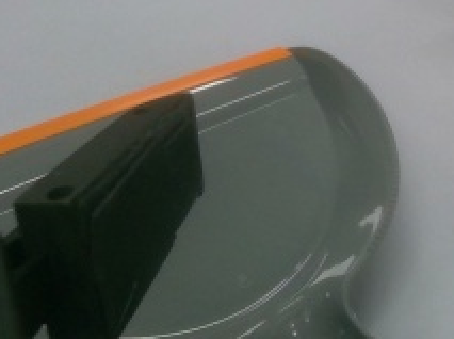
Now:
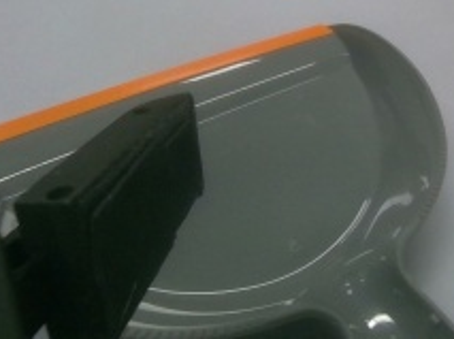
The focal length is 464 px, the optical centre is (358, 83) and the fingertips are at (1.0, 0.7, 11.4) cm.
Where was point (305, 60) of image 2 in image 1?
[268, 83]
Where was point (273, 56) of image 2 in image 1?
[239, 77]
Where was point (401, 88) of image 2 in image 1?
[360, 111]
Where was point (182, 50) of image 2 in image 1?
[142, 73]
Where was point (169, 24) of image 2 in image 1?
[129, 47]
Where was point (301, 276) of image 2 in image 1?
[249, 314]
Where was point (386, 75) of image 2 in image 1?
[345, 98]
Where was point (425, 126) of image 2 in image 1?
[380, 152]
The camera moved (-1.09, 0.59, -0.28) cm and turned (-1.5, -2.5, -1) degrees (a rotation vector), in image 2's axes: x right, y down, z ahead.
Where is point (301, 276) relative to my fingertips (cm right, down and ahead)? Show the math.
In image 1: (249, 314)
Lens distortion: small
With the camera's turn undone = (249, 314) rotated by (1.5, 2.5, 1) degrees = (268, 295)
Disparity in x = 268 − 301 = -33 px
Pixels from centre = 268 − 358 = -90 px
Depth = (focal length × move right − pixels from centre × move ahead) ÷ disparity = (464 × (-1.09) − (-90) × (-0.28)) ÷ (-33) = (-505.76 − 25.2) ÷ (-33) = -530.96 ÷ (-33) = 16.1 cm
Right of the camera = (x − centre x) × depth ÷ focal length = (301 − 358) × 16.1 ÷ 464 = -2.0 cm
Down from the camera = (y − centre y) × depth ÷ focal length = (276 − 83) × 16.1 ÷ 464 = 6.7 cm
Offset = (right, down, depth) − fingertips = (-2.0, 6.7, 16.1) − (1.0, 0.7, 11.4) = (-3.0, 6.0, 4.7) cm
Would closing now pinch that exact spot? no
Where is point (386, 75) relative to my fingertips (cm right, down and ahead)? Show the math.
In image 1: (345, 98)
Lens distortion: small
With the camera's turn undone = (345, 98) rotated by (1.5, 2.5, 1) degrees = (365, 86)
Disparity in x = 365 − 386 = -21 px
Pixels from centre = 365 − 358 = 7 px
Depth = (focal length × move right − pixels from centre × move ahead) ÷ disparity = (464 × (-1.09) − 7 × (-0.28)) ÷ (-21) = (-505.76 − (-1.96)) ÷ (-21) = -503.8 ÷ (-21) = 24.0 cm
Right of the camera = (x − centre x) × depth ÷ focal length = (386 − 358) × 24.0 ÷ 464 = 1.4 cm
Down from the camera = (y − centre y) × depth ÷ focal length = (75 − 83) × 24.0 ÷ 464 = -0.4 cm
Offset = (right, down, depth) − fingertips = (1.4, -0.4, 24.0) − (1.0, 0.7, 11.4) = (0.4, -1.1, 12.6) cm
Would closing now pinch that exact spot? no
